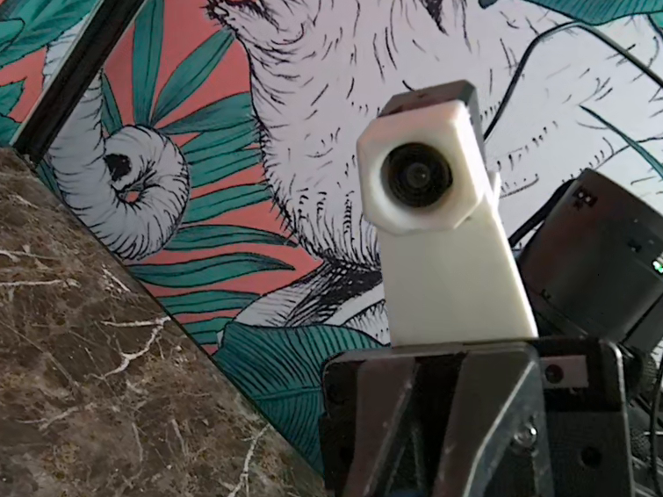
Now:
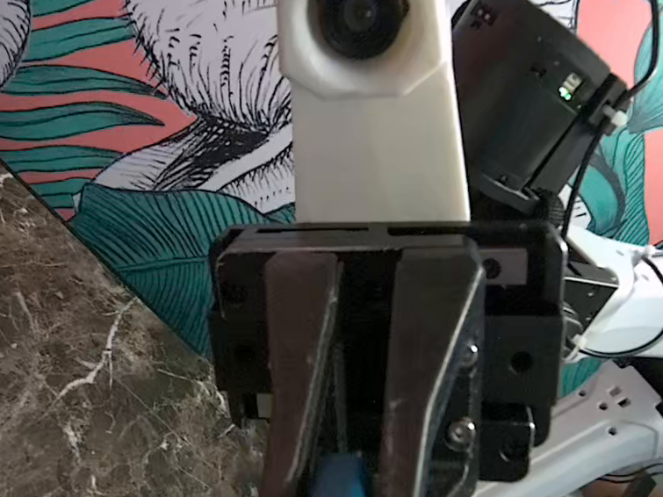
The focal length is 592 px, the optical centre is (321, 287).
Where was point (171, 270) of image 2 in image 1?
[300, 399]
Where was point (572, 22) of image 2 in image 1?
out of view
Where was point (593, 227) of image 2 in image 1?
out of view
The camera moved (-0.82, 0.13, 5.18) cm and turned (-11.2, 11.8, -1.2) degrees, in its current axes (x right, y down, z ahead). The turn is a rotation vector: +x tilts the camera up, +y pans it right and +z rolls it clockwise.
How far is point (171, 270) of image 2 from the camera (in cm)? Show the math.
Match in image 1: (300, 399)
Lens distortion: small, but non-square pixels can throw off triangulation
Depth ≈ 73.6 cm
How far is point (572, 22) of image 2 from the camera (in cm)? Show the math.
Match in image 1: out of view, so can't triangulate
Depth ≈ 62.9 cm
